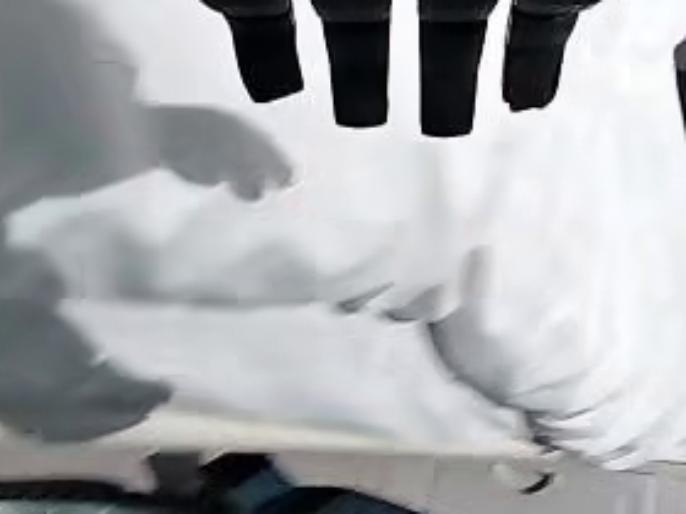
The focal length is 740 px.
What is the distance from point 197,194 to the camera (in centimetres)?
27.7

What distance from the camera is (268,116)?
11.40 inches

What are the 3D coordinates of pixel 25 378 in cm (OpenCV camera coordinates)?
(-11.5, 4.4, 29.2)

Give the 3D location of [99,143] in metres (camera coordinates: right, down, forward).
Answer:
(-0.076, -0.036, 0.242)

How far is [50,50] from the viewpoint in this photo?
22.4 cm

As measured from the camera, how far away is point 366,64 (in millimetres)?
149

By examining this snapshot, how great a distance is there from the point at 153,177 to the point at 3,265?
0.172ft

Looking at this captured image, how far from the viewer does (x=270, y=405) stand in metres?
0.40

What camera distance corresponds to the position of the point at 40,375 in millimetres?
294

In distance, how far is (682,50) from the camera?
0.07 metres

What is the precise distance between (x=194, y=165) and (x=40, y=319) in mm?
75

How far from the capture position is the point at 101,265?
0.27 m

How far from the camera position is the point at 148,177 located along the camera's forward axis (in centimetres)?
26.0

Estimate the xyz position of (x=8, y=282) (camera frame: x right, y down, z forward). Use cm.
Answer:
(-10.7, 0.7, 25.6)

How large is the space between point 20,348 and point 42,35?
117 millimetres
